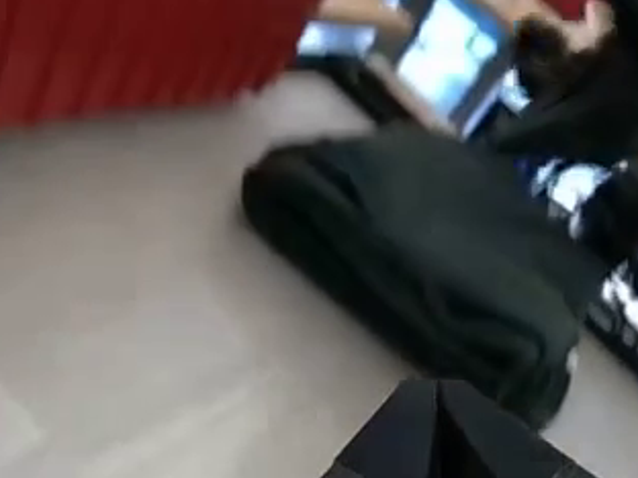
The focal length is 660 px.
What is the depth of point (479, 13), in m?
1.59
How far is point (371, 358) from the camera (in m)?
0.45
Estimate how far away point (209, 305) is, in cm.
39.6
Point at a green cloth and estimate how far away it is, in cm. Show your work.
Location: (395, 209)
Endpoints: (311, 143), (573, 347)
Size in the image = √((573 - 311)² + (347 - 143)²) = 332 px
Physical size ≈ 24.4 cm
Depth = focal length × physical size / size in the image = 660 × 24.4 / 332 = 48.5 cm
